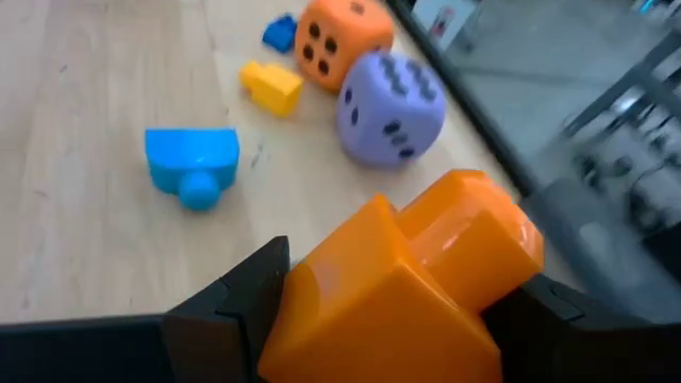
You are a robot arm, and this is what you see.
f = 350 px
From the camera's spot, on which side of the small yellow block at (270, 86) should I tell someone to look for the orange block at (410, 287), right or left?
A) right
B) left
A) right
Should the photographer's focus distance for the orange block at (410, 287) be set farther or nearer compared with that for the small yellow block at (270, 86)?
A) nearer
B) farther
A) nearer
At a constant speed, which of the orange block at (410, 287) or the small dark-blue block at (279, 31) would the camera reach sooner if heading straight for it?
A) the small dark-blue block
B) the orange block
B) the orange block
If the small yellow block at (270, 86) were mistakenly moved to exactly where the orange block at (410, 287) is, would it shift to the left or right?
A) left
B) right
B) right
